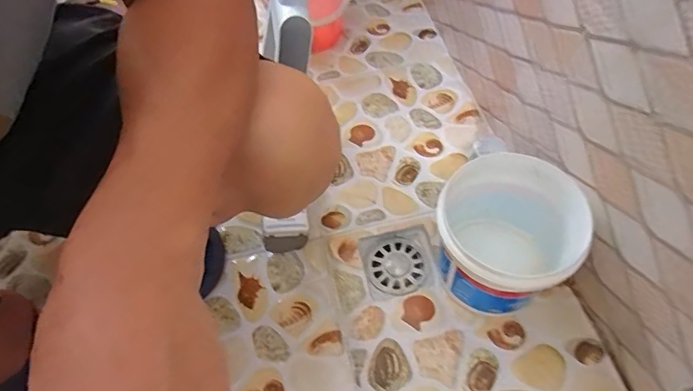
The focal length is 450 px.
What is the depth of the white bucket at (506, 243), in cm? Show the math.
Edge pixels: (512, 152), (512, 312)
Actual span ≈ 19.2 cm
Span in pixels = 312 - 152 = 160 px
Depth = focal length × actual span / span in pixels = 450 × 19.2 / 160 = 54.0 cm
